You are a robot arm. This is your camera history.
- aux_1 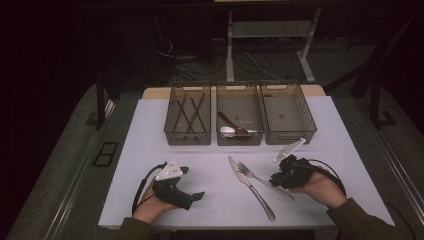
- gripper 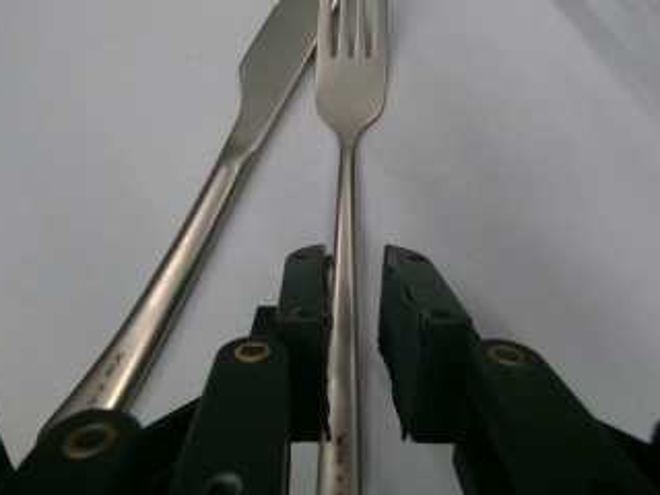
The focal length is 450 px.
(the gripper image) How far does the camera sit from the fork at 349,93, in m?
0.15
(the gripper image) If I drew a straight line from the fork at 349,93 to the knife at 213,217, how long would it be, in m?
0.06
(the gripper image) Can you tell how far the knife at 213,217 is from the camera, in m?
0.14
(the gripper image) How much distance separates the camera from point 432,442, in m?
0.08
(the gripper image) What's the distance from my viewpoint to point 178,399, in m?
0.14
